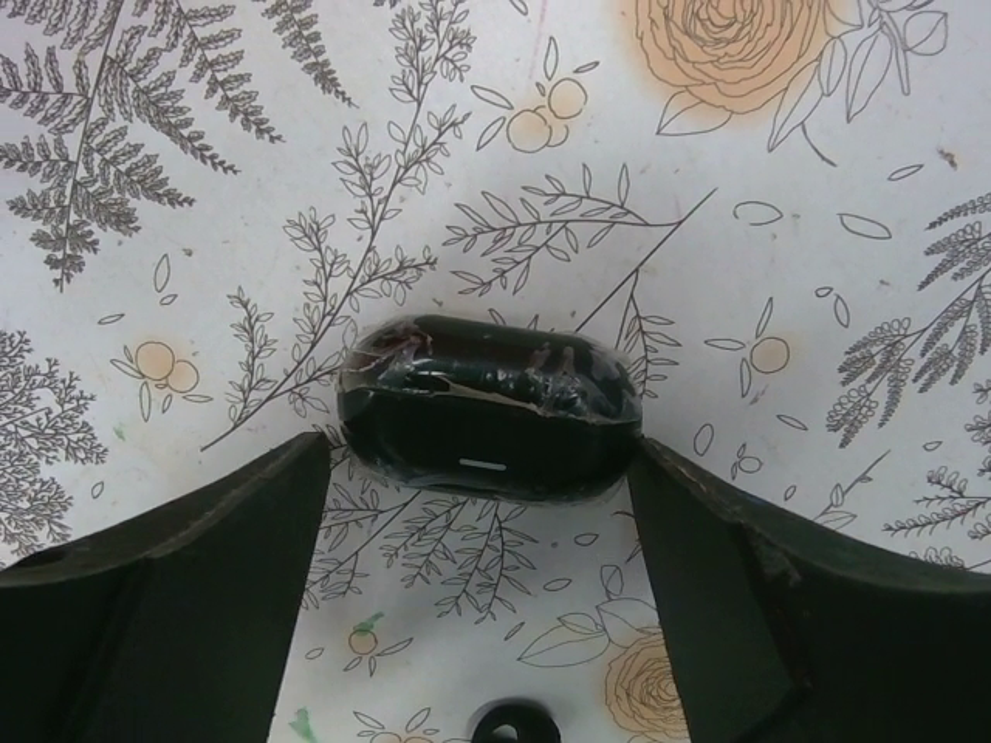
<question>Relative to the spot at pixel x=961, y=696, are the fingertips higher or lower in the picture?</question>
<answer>Higher</answer>
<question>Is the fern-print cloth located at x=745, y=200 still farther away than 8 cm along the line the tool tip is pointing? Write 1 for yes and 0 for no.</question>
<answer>0</answer>
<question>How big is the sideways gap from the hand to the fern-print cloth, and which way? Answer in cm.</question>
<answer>Right 6.0 cm</answer>
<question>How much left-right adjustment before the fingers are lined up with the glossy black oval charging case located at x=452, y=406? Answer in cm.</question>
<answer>Left 0.5 cm</answer>
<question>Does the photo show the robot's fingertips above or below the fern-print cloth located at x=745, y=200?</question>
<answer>Below</answer>
